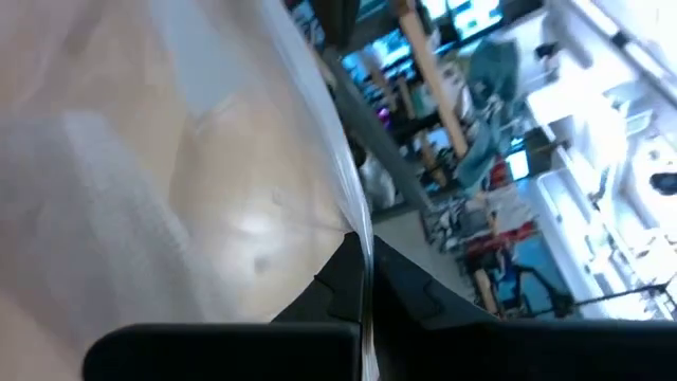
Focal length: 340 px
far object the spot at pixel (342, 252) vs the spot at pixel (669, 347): The spot at pixel (342, 252)
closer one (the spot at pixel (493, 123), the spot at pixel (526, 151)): The spot at pixel (493, 123)
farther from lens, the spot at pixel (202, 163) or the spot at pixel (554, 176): The spot at pixel (554, 176)
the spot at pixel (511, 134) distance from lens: 1.61 m
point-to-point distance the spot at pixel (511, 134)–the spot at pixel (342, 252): 1.75 m
